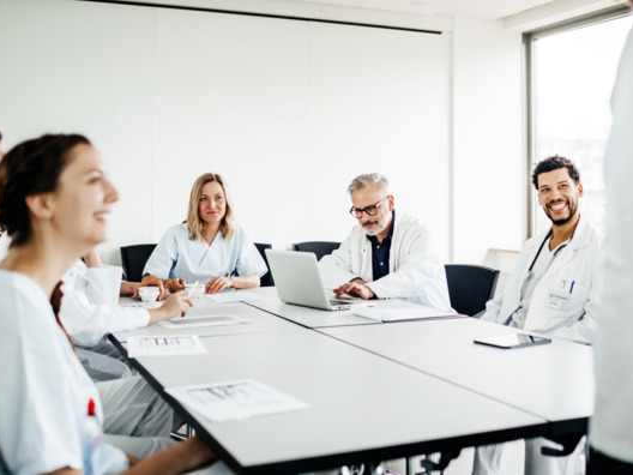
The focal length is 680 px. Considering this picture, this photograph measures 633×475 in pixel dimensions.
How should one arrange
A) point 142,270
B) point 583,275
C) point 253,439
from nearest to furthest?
point 253,439 → point 583,275 → point 142,270

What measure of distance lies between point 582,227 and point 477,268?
778 mm

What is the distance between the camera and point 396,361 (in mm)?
2023

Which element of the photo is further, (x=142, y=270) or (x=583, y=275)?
(x=142, y=270)

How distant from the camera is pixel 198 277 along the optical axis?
14.2 feet

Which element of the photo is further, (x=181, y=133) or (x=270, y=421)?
(x=181, y=133)

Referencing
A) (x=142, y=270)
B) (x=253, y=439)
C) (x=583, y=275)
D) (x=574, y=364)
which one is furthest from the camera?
(x=142, y=270)

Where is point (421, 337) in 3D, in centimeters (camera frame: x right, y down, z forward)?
(38, 36, 242)

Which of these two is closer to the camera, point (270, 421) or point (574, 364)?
point (270, 421)

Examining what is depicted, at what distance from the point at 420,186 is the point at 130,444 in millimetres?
4354

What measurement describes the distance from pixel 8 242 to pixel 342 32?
15.1ft

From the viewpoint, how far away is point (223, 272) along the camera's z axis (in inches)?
171

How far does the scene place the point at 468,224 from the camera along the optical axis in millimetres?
6018

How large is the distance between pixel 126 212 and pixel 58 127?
30.3 inches

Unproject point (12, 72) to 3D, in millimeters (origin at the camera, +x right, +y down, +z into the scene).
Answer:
(-2153, -1170, 4934)

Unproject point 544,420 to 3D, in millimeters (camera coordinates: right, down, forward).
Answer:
(490, 393, 1432)

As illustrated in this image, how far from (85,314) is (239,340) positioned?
0.58 metres

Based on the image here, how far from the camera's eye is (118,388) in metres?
2.32

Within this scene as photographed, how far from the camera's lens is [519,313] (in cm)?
323

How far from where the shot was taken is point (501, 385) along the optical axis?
68.1 inches

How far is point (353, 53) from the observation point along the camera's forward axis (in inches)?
225

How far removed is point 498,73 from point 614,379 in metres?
5.46

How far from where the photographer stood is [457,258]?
597 centimetres
